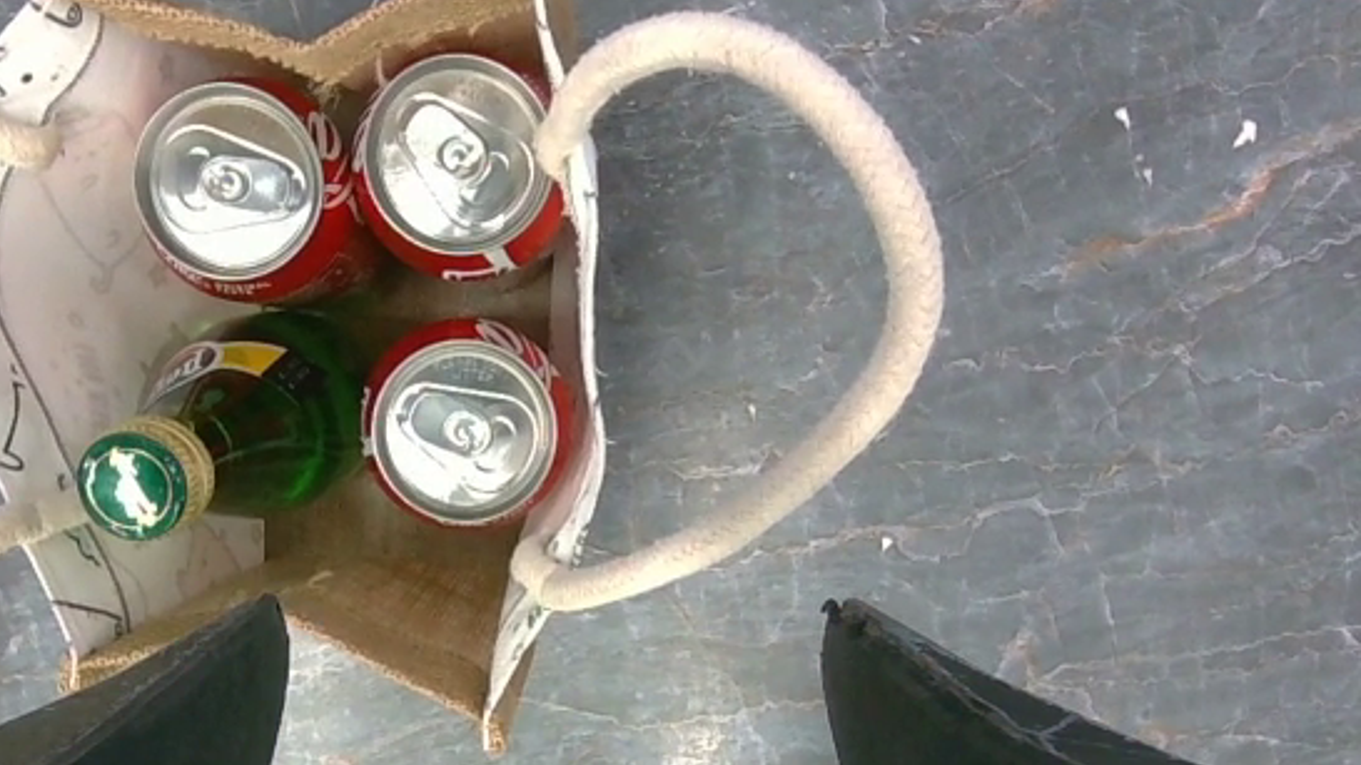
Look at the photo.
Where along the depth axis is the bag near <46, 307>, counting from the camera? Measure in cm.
Approx. 30.0 cm.
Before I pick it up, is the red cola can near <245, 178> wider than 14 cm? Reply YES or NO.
NO.
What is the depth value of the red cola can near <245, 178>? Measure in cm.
Approx. 27.3 cm.
